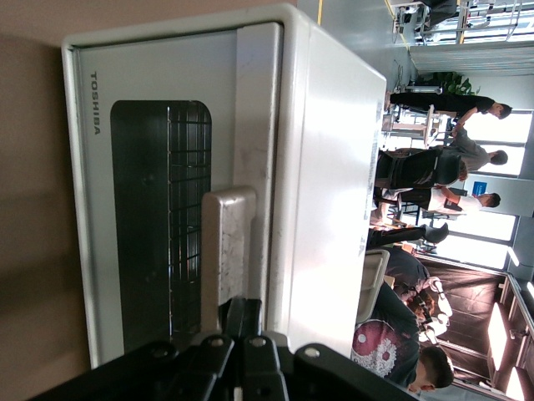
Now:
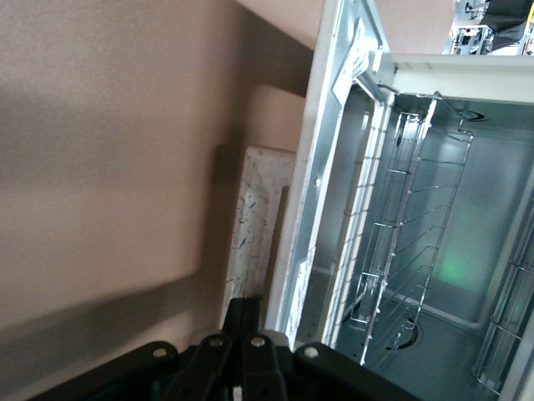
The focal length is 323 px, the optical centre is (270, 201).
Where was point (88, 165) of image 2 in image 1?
out of view
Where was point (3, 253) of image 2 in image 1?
out of view
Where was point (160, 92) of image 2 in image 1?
out of view
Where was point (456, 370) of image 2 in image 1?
hidden
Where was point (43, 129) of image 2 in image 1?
out of view
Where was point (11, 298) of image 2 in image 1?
out of view
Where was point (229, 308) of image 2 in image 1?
on the gripper
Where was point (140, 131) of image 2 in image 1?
out of view
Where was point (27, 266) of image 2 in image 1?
out of view
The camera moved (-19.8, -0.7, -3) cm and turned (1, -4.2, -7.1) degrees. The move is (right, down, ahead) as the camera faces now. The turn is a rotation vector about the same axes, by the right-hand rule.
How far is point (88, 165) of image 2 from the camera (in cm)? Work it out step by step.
Same point in image 1: out of view, so can't triangulate
Depth ≈ 12.4 cm
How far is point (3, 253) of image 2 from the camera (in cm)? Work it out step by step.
Same point in image 1: out of view, so can't triangulate
Depth ≈ 10.8 cm
